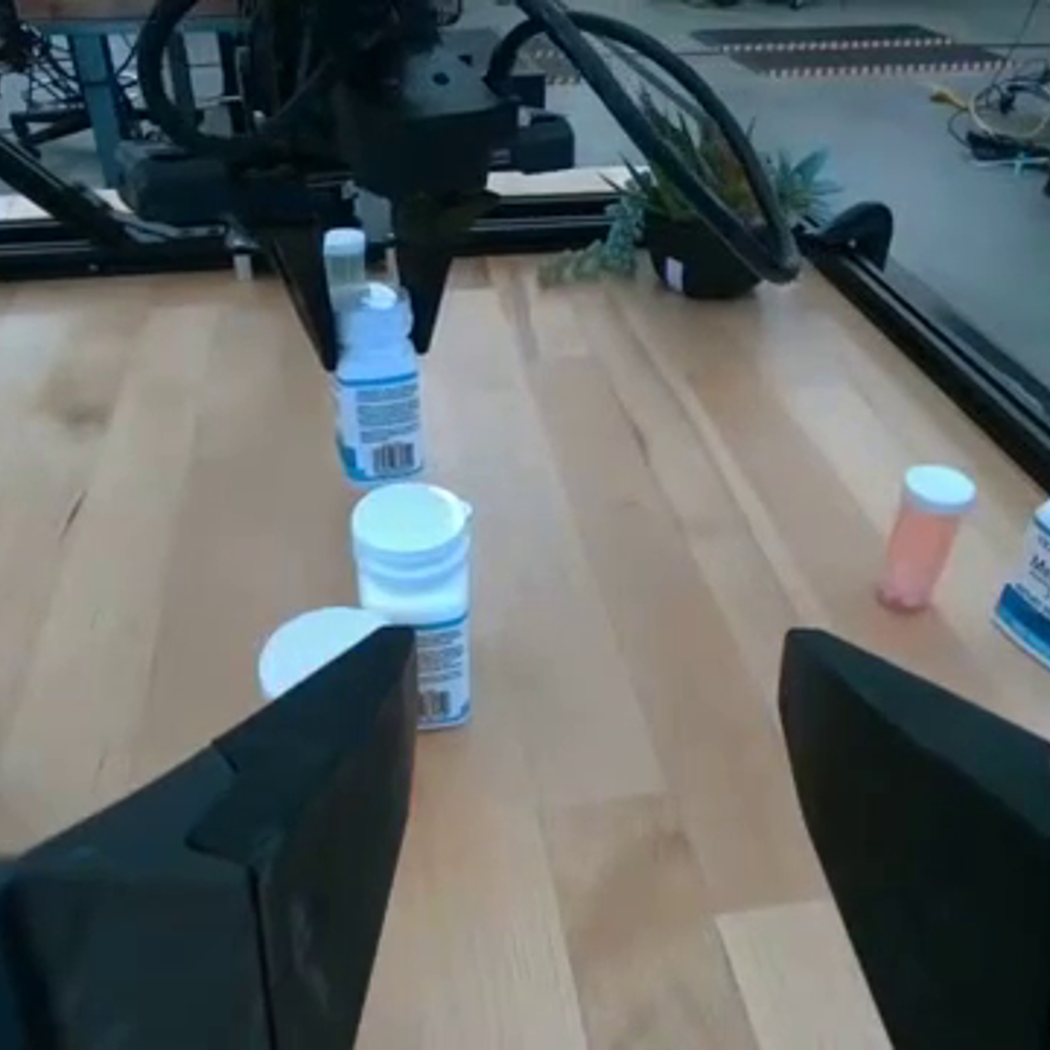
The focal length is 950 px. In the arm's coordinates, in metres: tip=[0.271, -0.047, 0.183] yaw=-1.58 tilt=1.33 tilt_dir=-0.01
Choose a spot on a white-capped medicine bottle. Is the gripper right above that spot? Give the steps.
White-capped medicine bottle: at (377, 368)
Where the gripper would land: below the image
Error right in the image ≈ -0.071 m
Error up in the image ≈ 0.299 m
Image right, in the arm's axes = (cos(yaw), sin(yaw)) = (cos(-1.58), sin(-1.58)) = (-0.009, -1.000)
Image up, in the arm's axes = (-sin(yaw), cos(yaw)) = (1.000, -0.009)
Move = error right × image right + error up × image up = -0.071 × (-0.009, -1.000) + 0.299 × (1.000, -0.009) = (0.300, 0.068) m
New position = tip + move = (0.271, -0.047) + (0.300, 0.068) = (0.571, 0.021) m
Length of the move = √(0.300² + 0.068²) = 0.308 m
Lined up (within 0.02 m)? 0.308 ≥ 0.02, so no
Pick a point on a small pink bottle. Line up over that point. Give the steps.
Small pink bottle: at (940, 494)
Where the gripper would land: below the image
Error right in the image ≈ 0.158 m
Error up in the image ≈ 0.235 m
Image right, in the arm's axes = (cos(yaw), sin(yaw)) = (cos(-1.58), sin(-1.58)) = (-0.009, -1.000)
Image up, in the arm's axes = (-sin(yaw), cos(yaw)) = (1.000, -0.009)
Move = error right × image right + error up × image up = 0.158 × (-0.009, -1.000) + 0.235 × (1.000, -0.009) = (0.234, -0.160) m
New position = tip + move = (0.271, -0.047) + (0.234, -0.160) = (0.505, -0.207) m
Length of the move = √(0.234² + (-0.160)²) = 0.283 m
Lined up before the move (within 0.02 m)? 0.283 ≥ 0.02, so no
